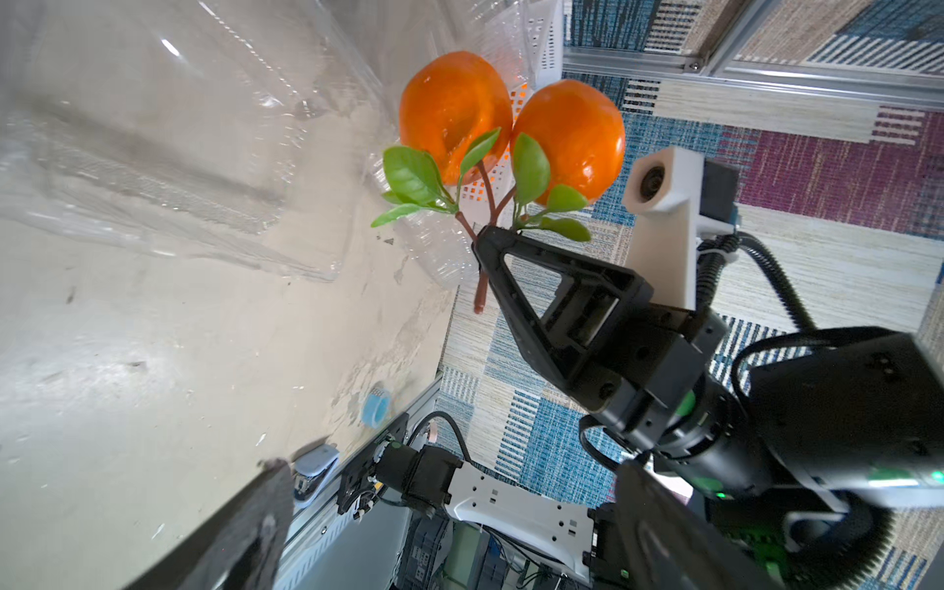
**Question:** I need the approach-axis distance from the fingertips to the fruit at 454,101. (in centimeters)
**Answer:** 13.2 cm

**Question:** What's the left-right and up-down distance between where the gripper is pointing and the fruit at 454,101 (centimeters)?
**Answer:** Left: 0.1 cm, up: 9.1 cm

